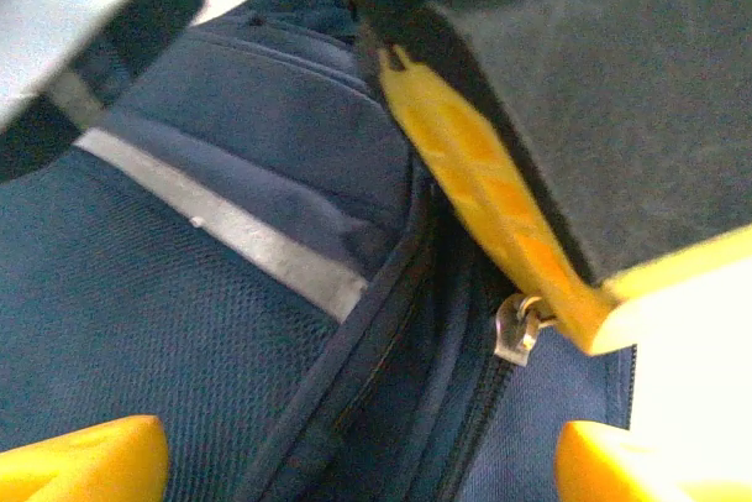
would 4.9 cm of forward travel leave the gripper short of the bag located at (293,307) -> no
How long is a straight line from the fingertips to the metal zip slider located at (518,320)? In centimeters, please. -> about 3.9 cm
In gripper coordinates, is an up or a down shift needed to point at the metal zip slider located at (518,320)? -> up
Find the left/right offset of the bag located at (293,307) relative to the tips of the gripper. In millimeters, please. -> 16 mm to the left
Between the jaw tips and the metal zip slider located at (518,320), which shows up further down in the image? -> the jaw tips
